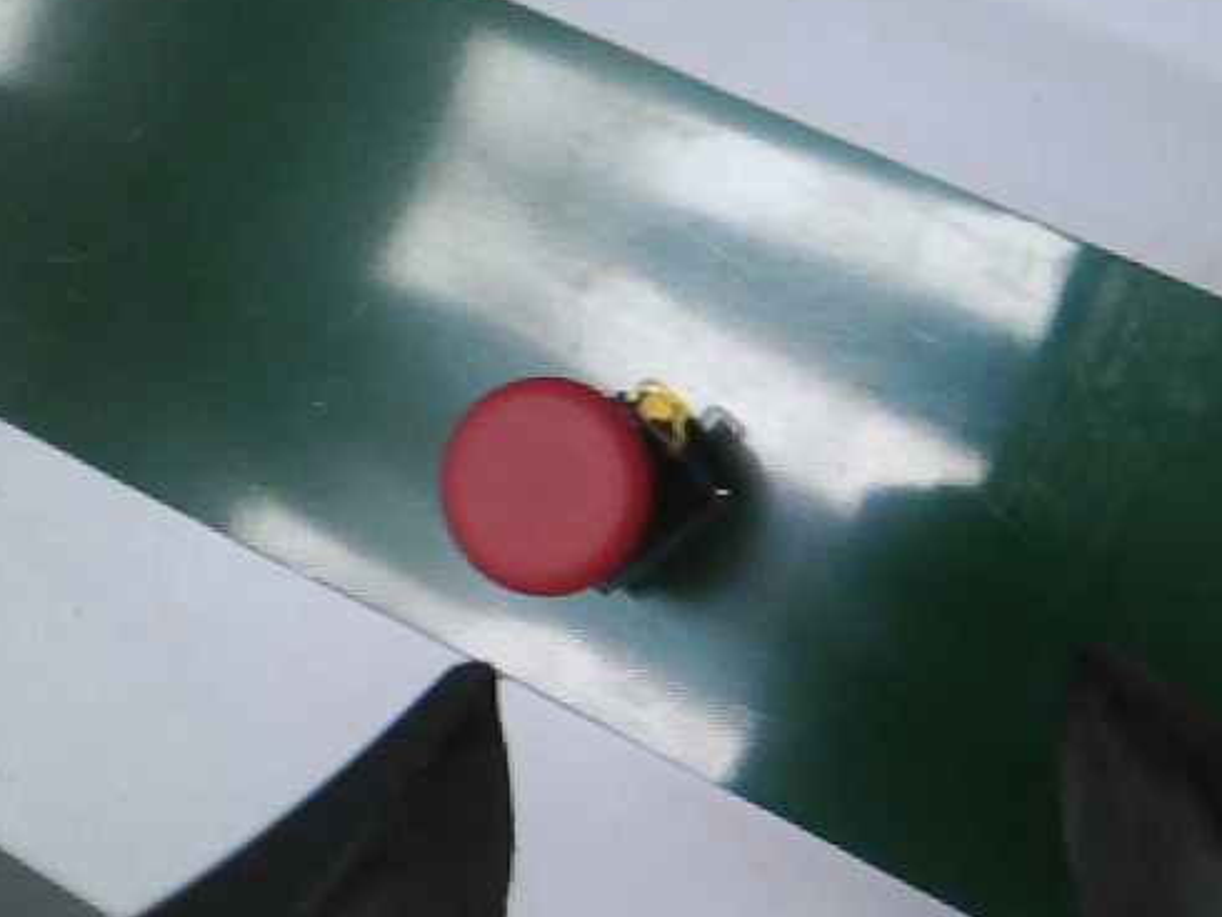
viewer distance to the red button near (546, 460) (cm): 21
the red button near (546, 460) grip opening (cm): 4
